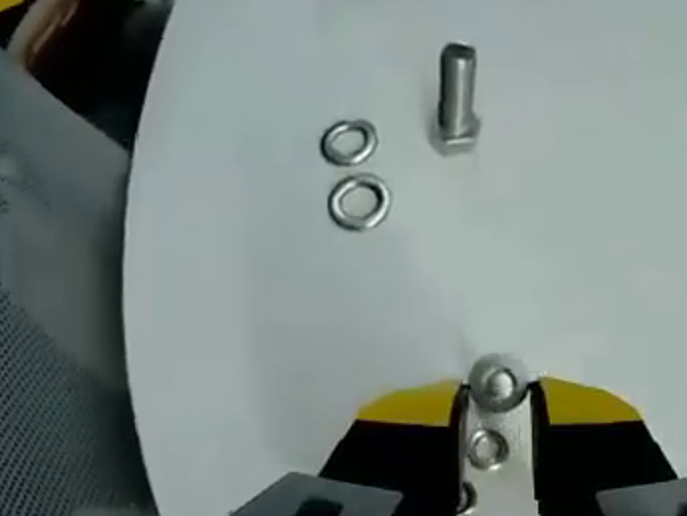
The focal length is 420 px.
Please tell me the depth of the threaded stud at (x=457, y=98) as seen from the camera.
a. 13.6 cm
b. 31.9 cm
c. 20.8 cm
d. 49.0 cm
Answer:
c. 20.8 cm
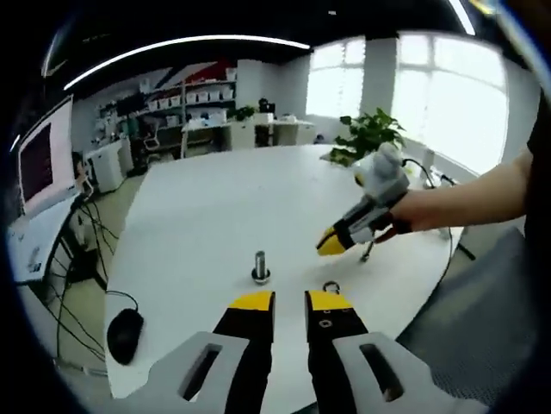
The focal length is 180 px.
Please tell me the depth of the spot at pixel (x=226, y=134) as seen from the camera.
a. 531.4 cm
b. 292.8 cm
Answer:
b. 292.8 cm
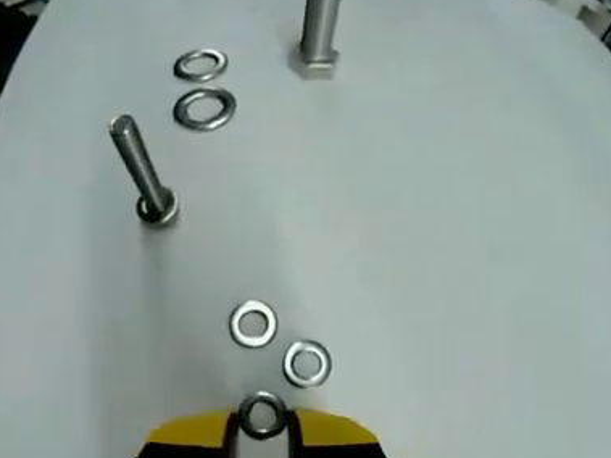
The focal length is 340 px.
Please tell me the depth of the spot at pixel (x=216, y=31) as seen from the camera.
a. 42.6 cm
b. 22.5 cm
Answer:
b. 22.5 cm
